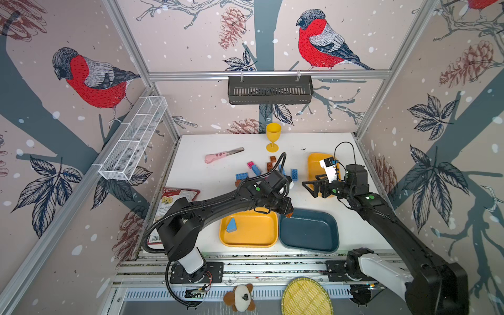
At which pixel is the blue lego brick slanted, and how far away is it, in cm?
(231, 227), 84.4 cm
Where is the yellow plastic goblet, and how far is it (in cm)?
(272, 147), 118.1 cm
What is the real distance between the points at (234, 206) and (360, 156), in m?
0.928
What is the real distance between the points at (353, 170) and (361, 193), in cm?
8.3
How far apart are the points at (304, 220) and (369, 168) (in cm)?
54.4
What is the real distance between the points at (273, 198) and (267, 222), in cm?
25.0
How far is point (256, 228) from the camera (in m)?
0.855
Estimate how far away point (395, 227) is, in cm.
49.8
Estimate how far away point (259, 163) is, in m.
1.091
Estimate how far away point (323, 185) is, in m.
0.703
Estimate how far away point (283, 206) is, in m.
0.704
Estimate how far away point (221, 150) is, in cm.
117.4
